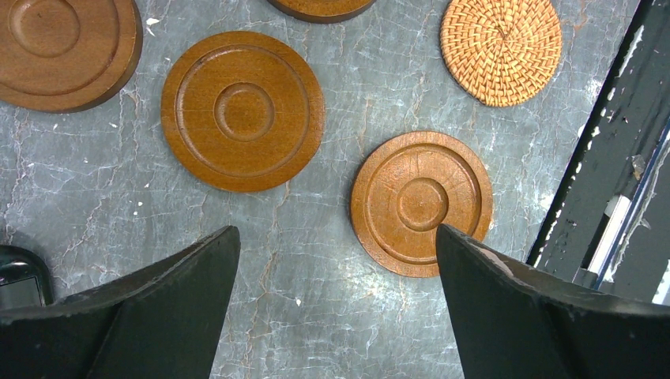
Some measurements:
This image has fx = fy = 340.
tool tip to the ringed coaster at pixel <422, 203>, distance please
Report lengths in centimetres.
12.7
